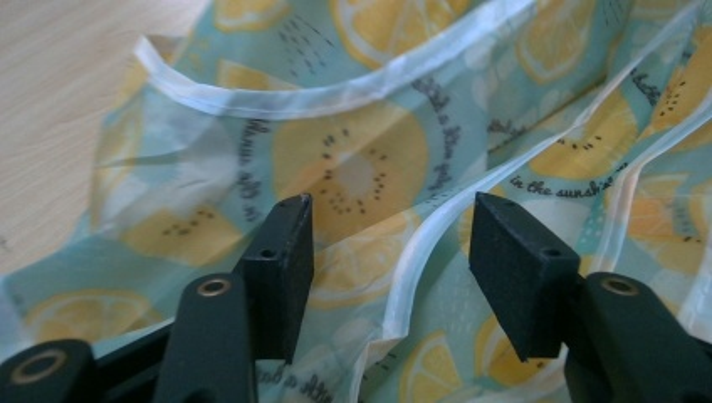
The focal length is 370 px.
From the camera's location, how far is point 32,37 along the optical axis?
1.000ft

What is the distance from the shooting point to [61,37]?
11.79 inches

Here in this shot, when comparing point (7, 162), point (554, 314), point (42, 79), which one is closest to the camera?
point (554, 314)

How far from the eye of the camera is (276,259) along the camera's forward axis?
7.0 centimetres

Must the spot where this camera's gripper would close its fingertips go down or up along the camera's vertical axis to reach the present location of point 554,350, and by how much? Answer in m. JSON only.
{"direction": "down", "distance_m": 0.022}

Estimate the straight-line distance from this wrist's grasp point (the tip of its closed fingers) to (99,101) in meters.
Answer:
0.245

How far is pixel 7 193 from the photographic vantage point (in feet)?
0.709

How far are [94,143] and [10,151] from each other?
58mm

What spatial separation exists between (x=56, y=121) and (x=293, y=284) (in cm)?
26.3

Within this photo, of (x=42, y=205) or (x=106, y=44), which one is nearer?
(x=42, y=205)

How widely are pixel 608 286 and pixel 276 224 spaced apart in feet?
0.221

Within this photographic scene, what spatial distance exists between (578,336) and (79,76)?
34.0 centimetres

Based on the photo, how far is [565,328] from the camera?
70mm

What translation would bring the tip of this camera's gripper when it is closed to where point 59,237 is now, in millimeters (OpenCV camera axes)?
(-170, 12, 81)

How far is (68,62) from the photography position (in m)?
0.279

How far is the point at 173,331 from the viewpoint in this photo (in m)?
0.054

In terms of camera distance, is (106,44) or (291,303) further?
(106,44)

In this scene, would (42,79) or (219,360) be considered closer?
(219,360)

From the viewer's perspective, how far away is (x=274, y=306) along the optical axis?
0.235 feet

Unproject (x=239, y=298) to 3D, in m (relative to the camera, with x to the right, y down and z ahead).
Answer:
(-0.020, 0.016, 0.062)

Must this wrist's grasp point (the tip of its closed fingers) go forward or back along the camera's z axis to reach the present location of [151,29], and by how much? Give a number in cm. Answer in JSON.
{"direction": "forward", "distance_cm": 17.6}

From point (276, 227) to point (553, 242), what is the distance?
5.9 centimetres

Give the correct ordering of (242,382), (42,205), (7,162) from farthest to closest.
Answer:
(7,162), (42,205), (242,382)

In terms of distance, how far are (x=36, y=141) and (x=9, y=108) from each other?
2.02 inches

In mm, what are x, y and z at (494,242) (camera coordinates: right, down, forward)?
(33, 10, 88)

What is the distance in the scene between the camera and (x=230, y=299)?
62mm

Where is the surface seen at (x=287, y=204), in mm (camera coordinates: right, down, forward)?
(-18, 1, 97)
